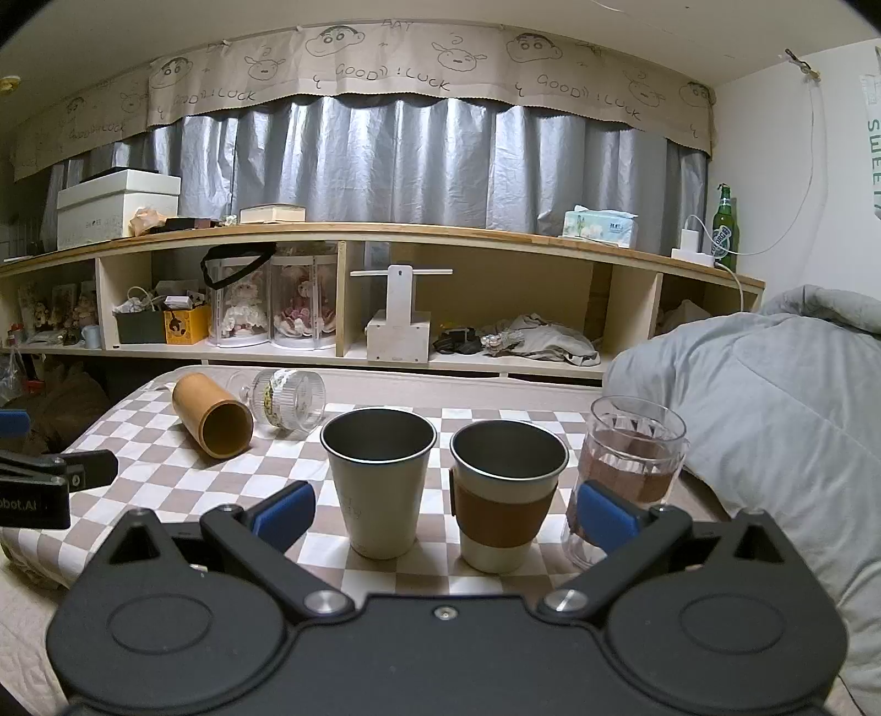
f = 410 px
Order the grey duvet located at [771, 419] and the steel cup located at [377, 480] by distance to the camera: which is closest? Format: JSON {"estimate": "steel cup"}
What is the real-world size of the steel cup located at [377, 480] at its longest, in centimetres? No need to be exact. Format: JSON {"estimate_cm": 12}
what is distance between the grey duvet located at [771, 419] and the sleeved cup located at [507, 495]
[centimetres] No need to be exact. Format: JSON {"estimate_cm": 42}
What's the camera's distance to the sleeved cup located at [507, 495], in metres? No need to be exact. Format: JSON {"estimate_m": 0.25}
